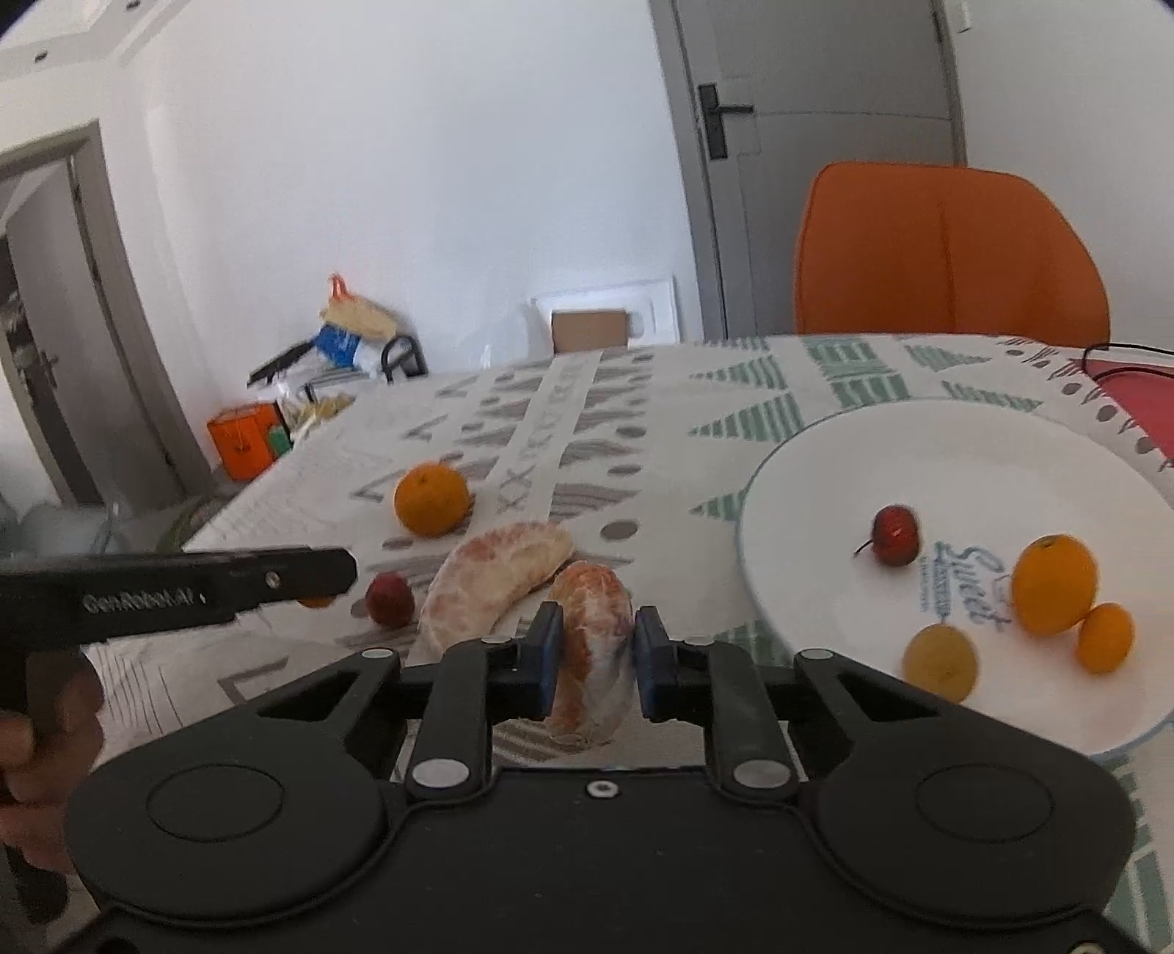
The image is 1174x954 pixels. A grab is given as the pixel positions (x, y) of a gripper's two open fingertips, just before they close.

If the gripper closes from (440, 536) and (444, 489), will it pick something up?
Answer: Yes

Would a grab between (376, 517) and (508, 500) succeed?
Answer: Yes

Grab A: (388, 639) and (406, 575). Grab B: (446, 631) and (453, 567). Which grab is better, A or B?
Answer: A

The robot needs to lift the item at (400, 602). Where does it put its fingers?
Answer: [[385, 631], [413, 583]]

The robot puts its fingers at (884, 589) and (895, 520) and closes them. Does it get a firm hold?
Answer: Yes

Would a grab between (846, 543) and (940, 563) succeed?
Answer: Yes

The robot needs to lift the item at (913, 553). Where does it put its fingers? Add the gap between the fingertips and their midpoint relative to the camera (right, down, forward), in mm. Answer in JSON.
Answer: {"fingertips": [[844, 545], [941, 561]], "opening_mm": 44, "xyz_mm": [120, 28, 204]}

